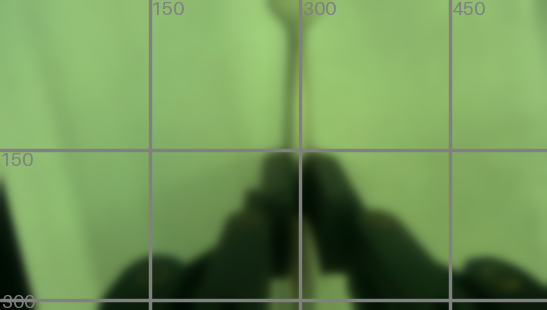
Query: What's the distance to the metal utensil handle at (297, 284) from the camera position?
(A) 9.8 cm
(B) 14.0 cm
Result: A
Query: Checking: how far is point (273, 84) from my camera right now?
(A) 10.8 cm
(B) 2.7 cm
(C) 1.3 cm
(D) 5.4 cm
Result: A
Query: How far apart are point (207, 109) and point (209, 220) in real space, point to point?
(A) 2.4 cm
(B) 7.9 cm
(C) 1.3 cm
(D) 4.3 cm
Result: D
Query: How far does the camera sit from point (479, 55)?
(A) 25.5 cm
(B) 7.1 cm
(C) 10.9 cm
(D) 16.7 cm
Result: C
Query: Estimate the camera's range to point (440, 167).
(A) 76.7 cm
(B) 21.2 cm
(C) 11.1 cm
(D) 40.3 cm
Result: C
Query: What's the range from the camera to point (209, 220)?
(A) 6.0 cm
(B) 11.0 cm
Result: B
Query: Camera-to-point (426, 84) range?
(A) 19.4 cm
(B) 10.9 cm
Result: B
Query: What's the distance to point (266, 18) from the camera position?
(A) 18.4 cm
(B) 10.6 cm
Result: B
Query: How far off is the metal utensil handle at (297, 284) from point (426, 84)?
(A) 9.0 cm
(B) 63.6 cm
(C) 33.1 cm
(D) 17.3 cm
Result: A
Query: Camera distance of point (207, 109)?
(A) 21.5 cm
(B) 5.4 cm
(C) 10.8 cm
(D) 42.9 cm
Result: C
